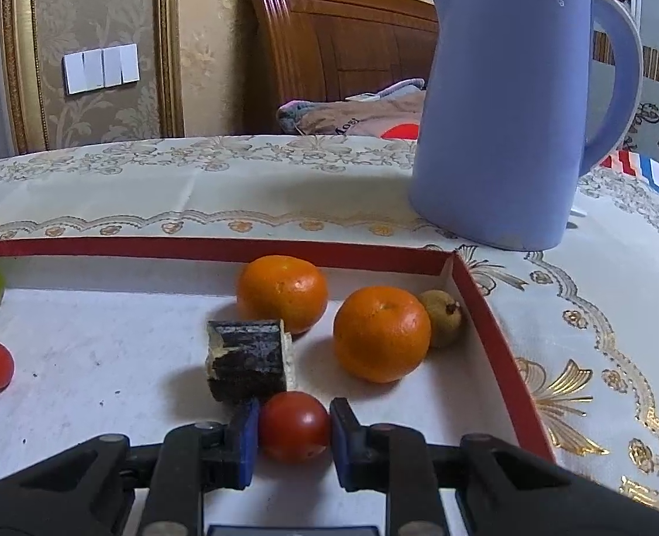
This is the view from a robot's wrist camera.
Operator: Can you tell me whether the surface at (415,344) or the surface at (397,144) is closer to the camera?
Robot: the surface at (415,344)
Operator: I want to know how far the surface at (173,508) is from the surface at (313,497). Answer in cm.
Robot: 9.5 cm
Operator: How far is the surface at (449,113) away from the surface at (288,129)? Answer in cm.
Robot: 81.2 cm
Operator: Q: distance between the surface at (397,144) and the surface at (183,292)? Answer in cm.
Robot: 41.2 cm
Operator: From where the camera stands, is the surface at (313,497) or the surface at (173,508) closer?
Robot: the surface at (173,508)
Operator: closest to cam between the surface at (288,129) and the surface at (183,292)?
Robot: the surface at (183,292)
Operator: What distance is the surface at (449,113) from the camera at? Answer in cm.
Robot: 32.5 cm
